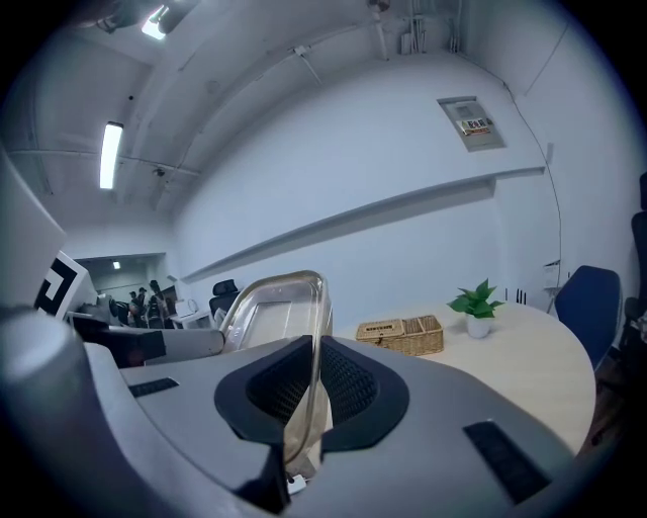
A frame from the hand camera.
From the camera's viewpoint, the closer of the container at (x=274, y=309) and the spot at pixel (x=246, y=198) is the container at (x=274, y=309).
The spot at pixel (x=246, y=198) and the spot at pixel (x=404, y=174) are 156.3 centimeters apart.
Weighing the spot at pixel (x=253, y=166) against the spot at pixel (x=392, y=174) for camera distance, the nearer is the spot at pixel (x=392, y=174).
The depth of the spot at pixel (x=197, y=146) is 145.5 centimeters.
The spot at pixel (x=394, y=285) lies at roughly 116.9 centimeters from the camera.
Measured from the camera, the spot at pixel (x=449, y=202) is 94.6 centimeters away.
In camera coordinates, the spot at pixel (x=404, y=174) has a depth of 94.3 centimeters.
